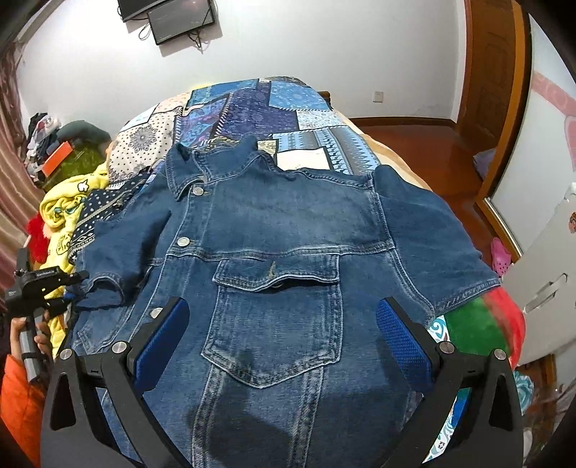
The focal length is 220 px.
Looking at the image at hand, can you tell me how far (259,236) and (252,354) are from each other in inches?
5.74

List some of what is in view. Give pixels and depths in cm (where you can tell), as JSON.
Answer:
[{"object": "patchwork blue quilt", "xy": [252, 104], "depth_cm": 54.8}, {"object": "white cabinet", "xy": [547, 252]}, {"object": "blue denim jacket", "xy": [281, 245], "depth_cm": 25.4}]

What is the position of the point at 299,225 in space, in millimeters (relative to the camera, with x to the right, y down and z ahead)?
(23, -17, 267)

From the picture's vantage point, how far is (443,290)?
171 millimetres

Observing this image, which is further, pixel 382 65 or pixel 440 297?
pixel 382 65

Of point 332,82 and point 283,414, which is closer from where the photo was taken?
point 283,414

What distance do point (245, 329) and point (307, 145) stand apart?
1.206 feet

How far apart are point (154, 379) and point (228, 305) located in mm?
141

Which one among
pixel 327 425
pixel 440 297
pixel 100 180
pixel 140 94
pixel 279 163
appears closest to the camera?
pixel 327 425

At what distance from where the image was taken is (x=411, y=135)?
4.495 feet

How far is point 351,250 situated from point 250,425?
0.191 m

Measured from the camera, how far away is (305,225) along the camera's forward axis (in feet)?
0.873

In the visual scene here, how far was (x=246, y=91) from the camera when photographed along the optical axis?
1.849ft

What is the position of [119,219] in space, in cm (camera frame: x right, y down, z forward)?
(-32.2, -4.1, 35.7)

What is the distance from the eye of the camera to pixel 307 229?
26.2 cm

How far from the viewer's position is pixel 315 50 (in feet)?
3.456

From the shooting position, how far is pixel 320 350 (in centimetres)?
14.7

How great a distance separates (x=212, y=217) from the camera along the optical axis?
0.962 feet
